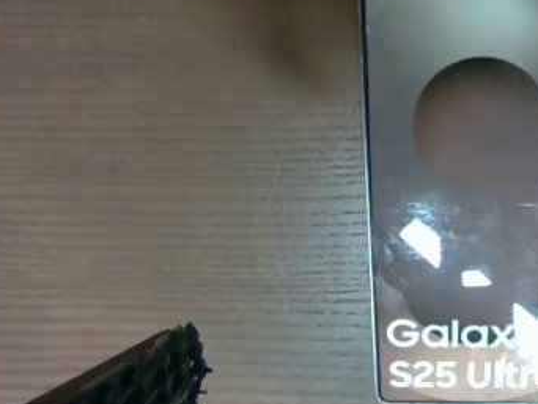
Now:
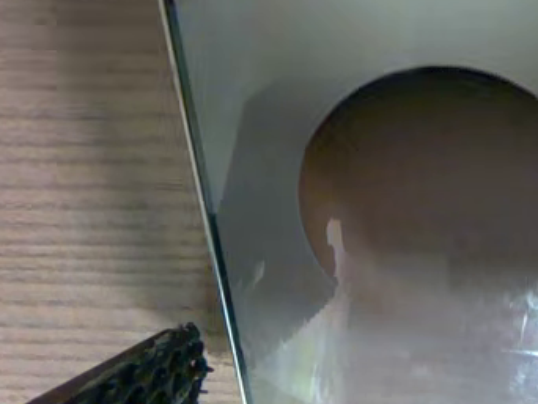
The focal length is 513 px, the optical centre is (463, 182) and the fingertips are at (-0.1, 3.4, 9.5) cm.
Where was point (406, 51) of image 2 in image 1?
[466, 50]
